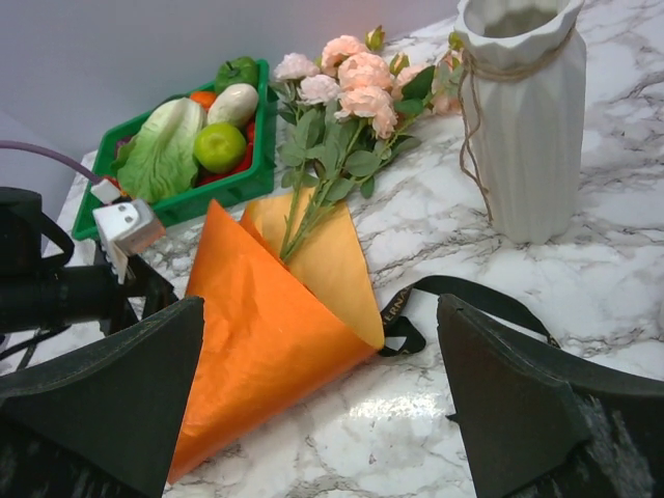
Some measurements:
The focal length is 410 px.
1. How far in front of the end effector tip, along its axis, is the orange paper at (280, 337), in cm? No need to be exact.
11
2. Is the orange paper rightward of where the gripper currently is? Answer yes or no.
No.
